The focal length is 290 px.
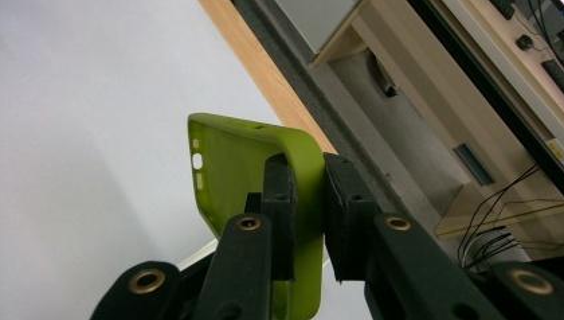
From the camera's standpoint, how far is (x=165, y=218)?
354 mm

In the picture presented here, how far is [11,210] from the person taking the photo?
0.944ft

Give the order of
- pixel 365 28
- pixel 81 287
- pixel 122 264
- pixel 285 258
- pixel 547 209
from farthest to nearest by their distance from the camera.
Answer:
pixel 365 28
pixel 547 209
pixel 122 264
pixel 81 287
pixel 285 258

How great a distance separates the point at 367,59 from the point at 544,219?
53.72 inches

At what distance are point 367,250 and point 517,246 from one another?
1.700m

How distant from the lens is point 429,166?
6.008 feet

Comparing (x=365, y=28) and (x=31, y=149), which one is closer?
(x=31, y=149)

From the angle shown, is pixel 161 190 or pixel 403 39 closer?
pixel 161 190

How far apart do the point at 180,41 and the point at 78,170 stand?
0.271 metres

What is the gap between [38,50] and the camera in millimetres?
368

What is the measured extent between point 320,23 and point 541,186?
1238 mm

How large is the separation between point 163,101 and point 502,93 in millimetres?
959

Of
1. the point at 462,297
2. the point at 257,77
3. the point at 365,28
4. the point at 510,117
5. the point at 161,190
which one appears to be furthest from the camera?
the point at 365,28

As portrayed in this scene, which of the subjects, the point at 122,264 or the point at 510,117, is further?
the point at 510,117

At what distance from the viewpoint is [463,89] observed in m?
1.232

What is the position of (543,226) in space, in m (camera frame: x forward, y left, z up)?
(1.200, -1.079, -0.275)

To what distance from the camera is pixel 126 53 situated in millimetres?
428

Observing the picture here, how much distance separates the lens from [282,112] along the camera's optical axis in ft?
1.816

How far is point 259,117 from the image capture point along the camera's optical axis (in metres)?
0.495

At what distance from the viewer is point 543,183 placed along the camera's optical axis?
114.8 cm

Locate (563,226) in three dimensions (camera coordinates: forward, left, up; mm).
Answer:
(1154, -1115, -263)

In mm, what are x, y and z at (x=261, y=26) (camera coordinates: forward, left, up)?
(1657, 118, 762)

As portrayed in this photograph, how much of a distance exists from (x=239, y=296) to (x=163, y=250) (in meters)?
0.326
